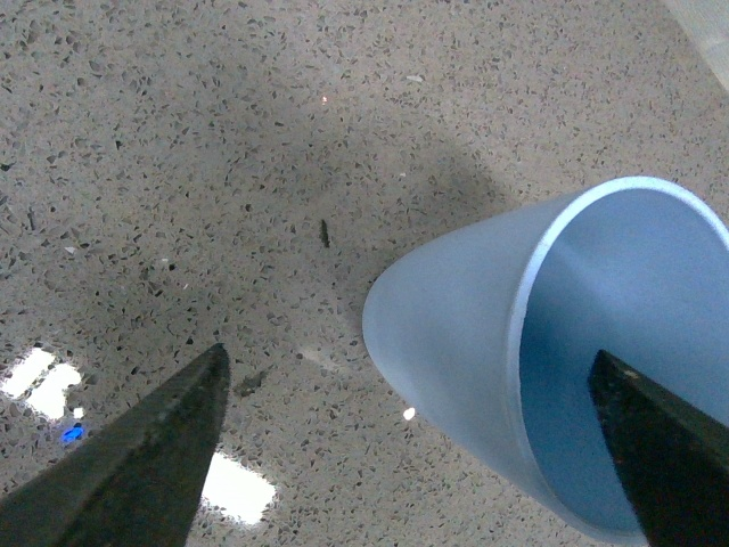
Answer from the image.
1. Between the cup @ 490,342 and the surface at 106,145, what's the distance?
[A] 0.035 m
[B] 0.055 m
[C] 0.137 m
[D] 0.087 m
C
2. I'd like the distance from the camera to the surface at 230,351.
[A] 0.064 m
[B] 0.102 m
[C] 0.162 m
C
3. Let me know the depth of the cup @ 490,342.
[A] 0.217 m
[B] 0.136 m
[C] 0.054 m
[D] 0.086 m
D
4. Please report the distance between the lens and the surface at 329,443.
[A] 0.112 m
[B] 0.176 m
B
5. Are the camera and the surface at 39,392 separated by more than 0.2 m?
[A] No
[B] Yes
A
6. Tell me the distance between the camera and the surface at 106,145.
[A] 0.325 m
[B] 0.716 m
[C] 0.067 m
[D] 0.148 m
D
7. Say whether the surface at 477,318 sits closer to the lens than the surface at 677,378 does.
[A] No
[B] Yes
B
